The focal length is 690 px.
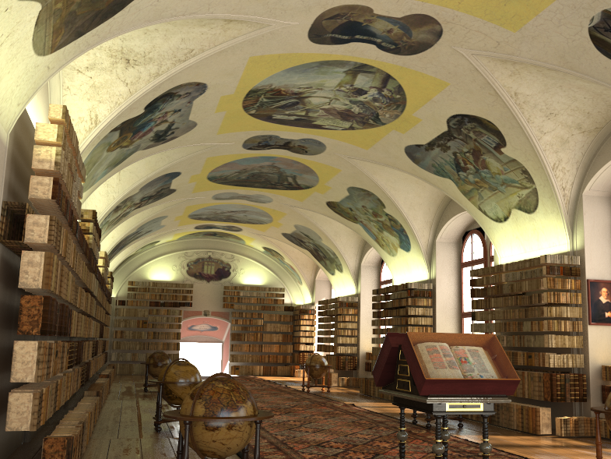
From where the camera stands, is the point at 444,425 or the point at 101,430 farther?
the point at 101,430

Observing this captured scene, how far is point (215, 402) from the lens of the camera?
25.4 feet

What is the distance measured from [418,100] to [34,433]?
1036 cm

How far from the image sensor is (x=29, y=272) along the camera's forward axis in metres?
8.68

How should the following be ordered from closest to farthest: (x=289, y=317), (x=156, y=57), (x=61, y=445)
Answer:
(x=61, y=445)
(x=156, y=57)
(x=289, y=317)

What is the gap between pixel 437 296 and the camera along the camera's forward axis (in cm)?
2257

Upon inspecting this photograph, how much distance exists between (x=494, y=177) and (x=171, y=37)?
877 centimetres

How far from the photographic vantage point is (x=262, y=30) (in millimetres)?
12146

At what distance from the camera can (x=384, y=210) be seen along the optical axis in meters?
23.2

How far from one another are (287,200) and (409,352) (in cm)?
1906

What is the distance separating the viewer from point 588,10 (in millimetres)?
10610

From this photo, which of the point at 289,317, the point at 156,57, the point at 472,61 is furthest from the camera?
the point at 289,317

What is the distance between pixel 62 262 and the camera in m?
10.9

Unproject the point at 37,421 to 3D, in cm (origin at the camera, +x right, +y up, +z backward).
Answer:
(-328, -235, -862)

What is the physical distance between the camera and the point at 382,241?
25415mm

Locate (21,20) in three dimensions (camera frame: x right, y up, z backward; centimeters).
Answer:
(-284, 209, -702)

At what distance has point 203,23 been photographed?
38.0 ft

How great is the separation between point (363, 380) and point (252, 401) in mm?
17637

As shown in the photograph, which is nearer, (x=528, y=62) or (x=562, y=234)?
(x=528, y=62)

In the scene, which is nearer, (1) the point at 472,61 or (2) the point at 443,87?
(1) the point at 472,61

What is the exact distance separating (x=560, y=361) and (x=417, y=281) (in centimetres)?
954

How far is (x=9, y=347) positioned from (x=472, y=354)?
21.5 feet

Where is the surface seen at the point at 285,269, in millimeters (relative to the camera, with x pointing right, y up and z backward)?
(-1150, -2276, -39699)
